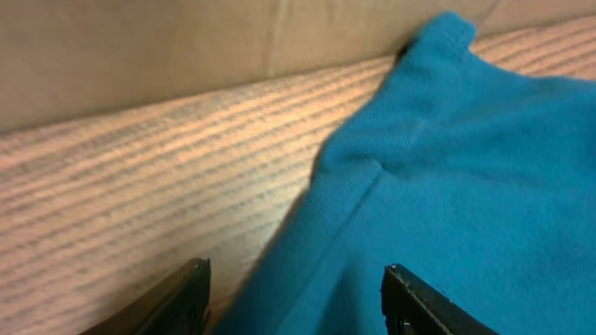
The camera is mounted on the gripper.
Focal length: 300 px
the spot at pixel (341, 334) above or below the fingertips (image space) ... Below.
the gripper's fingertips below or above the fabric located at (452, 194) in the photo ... Below.
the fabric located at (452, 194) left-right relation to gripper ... Right.
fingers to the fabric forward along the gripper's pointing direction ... 0.05 m.
